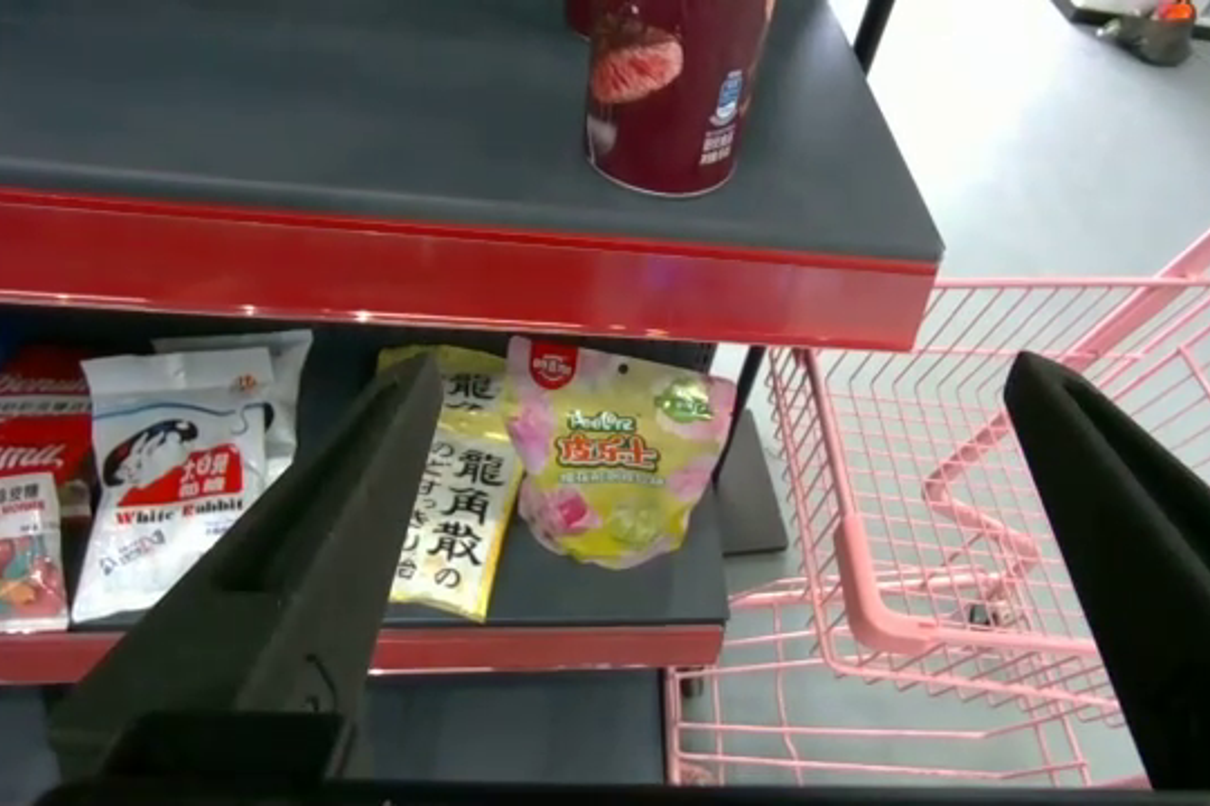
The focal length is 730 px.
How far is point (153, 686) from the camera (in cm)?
6.6
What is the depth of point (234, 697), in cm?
6.6
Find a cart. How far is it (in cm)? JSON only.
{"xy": [852, 619], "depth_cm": 44.2}
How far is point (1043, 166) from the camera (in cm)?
250.4
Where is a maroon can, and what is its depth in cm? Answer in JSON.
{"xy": [673, 45], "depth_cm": 25.0}
